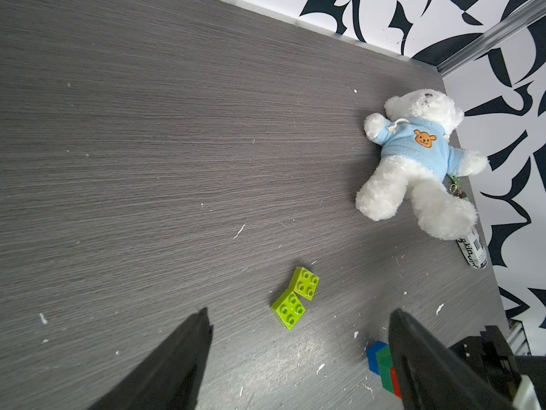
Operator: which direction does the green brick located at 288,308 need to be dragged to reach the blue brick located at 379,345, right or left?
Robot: right
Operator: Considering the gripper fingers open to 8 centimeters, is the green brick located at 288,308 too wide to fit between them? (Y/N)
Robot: N
